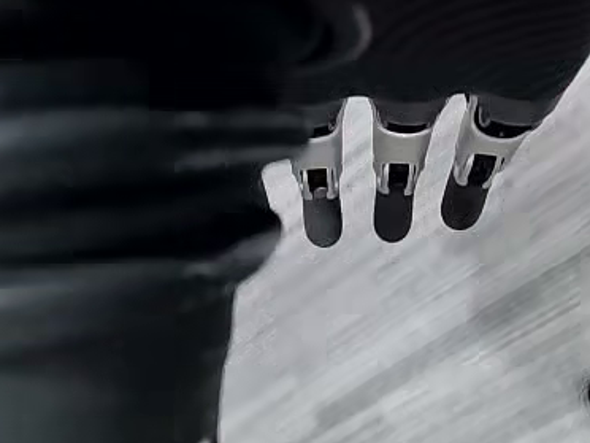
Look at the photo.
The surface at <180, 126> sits 5.1 cm from the camera.
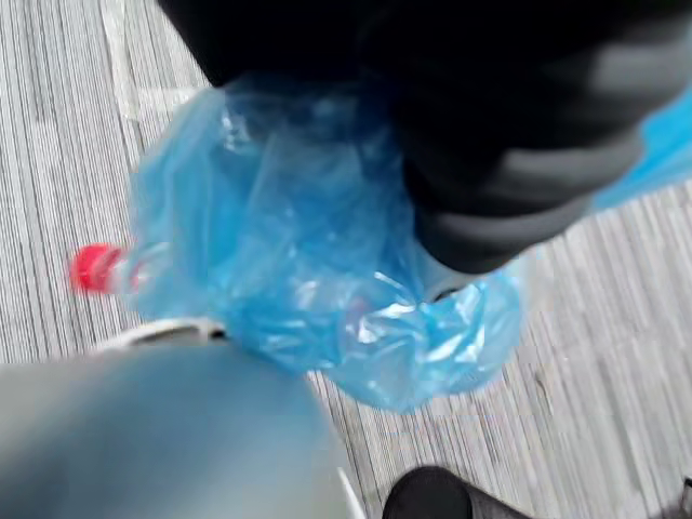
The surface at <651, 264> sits 92.2 cm from the camera.
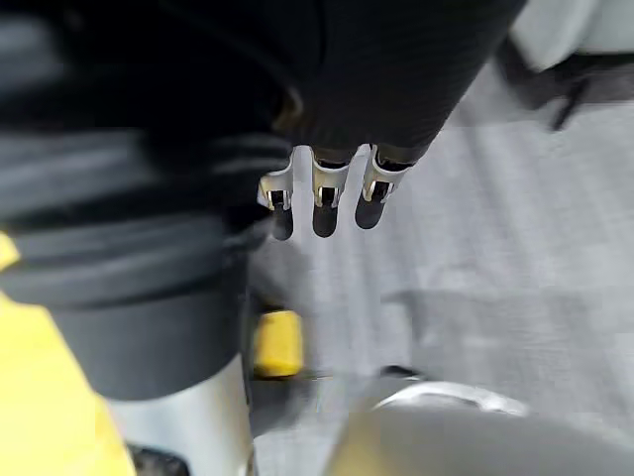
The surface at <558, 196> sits 53.9 cm from the camera.
